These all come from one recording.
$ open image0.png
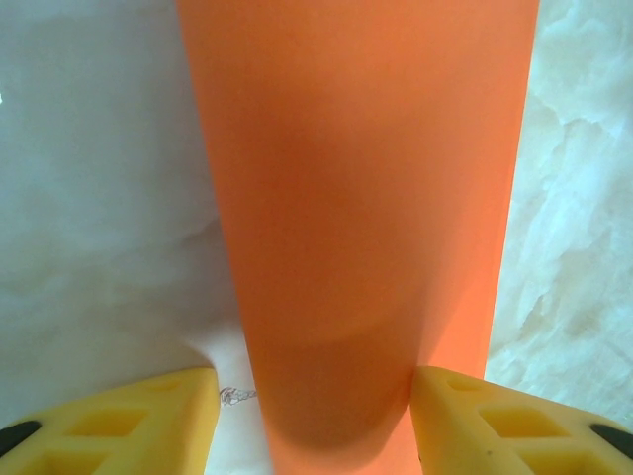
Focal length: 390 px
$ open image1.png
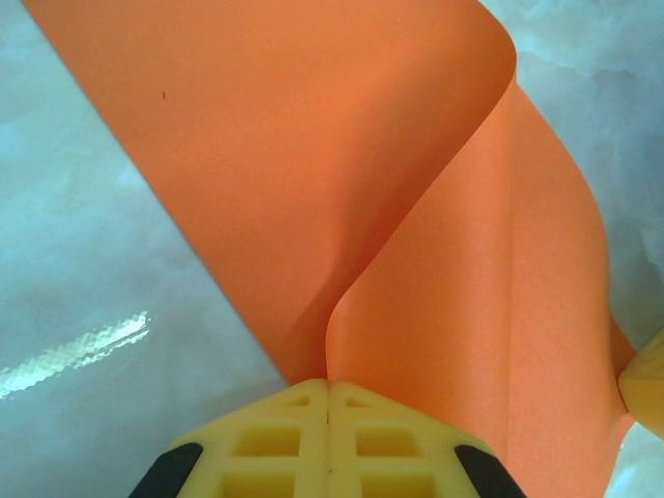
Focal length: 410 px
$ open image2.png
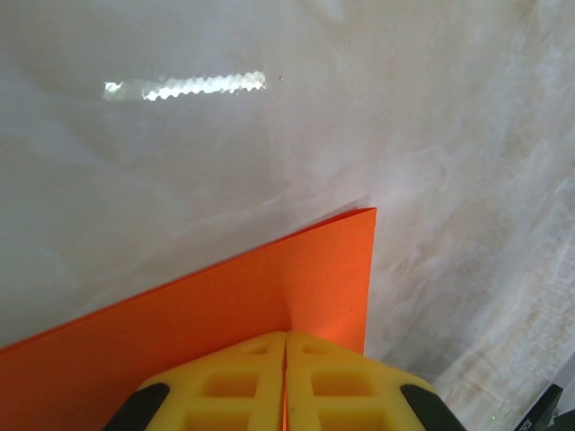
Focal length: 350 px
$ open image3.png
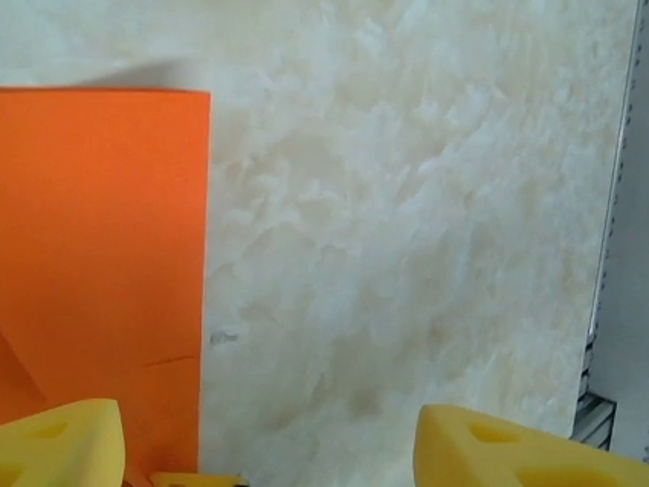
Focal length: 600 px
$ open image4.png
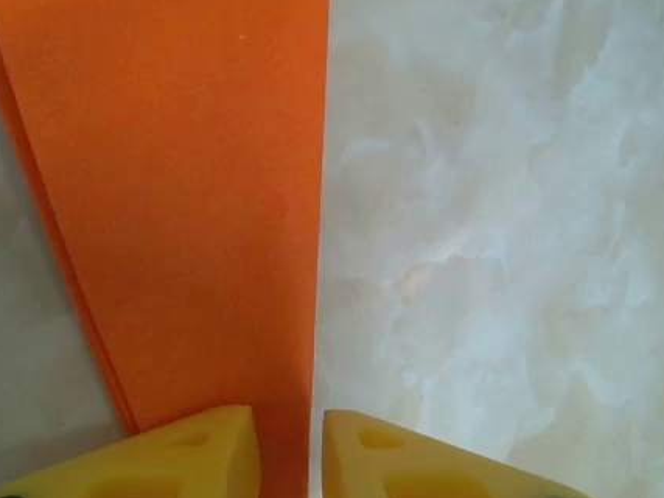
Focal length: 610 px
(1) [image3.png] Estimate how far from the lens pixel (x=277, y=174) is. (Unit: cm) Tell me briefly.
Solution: Its depth is about 24.7 centimeters.
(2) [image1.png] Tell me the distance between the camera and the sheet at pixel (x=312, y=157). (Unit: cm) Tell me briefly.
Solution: I'd say 10.2 centimeters.
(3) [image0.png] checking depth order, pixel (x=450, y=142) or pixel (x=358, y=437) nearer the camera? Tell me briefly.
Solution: Pixel (x=450, y=142) is in front.
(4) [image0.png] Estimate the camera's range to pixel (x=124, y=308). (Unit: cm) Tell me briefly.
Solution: Pixel (x=124, y=308) sits about 7.6 centimeters away.
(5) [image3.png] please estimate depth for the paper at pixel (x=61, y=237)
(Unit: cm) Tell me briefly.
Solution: Roughly 18.2 centimeters from the viewpoint.
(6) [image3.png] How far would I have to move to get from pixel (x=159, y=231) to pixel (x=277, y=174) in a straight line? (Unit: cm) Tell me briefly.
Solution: Around 5.9 centimeters.
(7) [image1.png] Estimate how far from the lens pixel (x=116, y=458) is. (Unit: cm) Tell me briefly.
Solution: I'd say 8.7 centimeters.
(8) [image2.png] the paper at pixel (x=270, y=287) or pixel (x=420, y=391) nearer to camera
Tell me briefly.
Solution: Pretty sure it's pixel (x=420, y=391).
